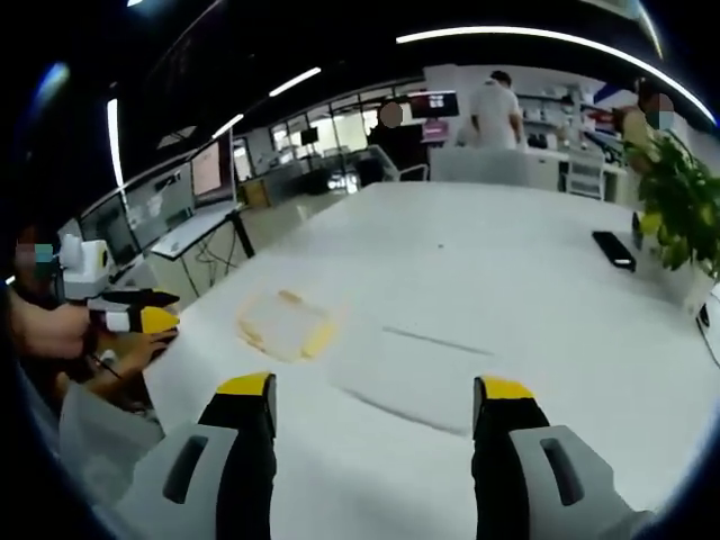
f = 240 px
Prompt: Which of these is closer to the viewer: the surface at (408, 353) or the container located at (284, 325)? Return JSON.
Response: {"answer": "surface at (408, 353)"}

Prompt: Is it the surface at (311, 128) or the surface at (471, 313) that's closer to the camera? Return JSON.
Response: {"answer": "surface at (471, 313)"}

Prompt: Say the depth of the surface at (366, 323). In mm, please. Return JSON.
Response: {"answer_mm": 341}

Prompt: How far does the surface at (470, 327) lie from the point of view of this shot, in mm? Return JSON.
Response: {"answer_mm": 295}

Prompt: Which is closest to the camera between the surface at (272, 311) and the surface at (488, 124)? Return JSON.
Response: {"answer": "surface at (272, 311)"}

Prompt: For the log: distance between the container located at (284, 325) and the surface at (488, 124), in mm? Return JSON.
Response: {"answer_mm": 2484}

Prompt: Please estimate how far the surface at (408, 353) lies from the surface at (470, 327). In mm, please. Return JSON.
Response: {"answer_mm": 92}

